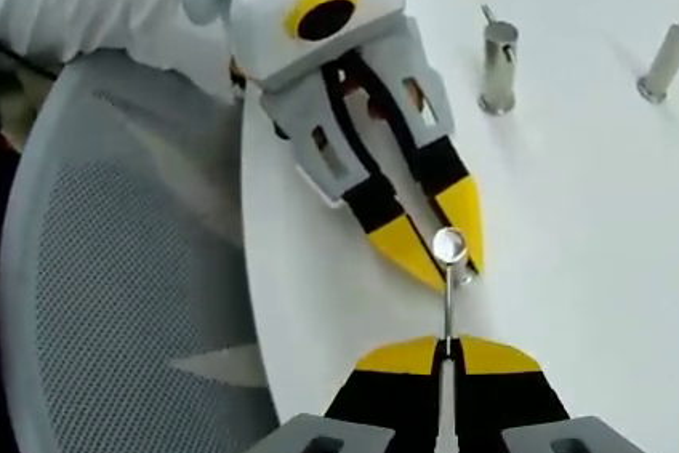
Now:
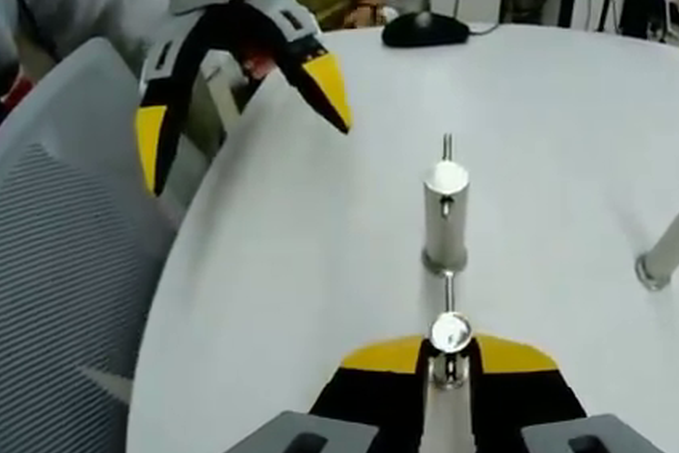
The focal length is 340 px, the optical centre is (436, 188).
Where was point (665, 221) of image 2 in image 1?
[650, 54]
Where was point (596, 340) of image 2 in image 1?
[625, 142]
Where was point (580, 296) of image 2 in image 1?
[603, 113]
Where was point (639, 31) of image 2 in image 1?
out of view
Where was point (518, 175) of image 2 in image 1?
[526, 32]
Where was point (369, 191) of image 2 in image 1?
hidden
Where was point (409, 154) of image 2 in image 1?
[431, 34]
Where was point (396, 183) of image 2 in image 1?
[431, 57]
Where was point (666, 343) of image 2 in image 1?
[676, 142]
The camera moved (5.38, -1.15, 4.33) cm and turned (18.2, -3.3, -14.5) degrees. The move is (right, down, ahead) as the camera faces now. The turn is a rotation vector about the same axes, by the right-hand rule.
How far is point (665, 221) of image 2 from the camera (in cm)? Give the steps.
Same point in image 1: (650, 54)
Lens distortion: too large to triangulate
Depth by eye ~ 20.1 cm
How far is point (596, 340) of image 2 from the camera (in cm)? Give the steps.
Same point in image 1: (625, 142)
Lens distortion: too large to triangulate
Depth by eye ~ 14.9 cm
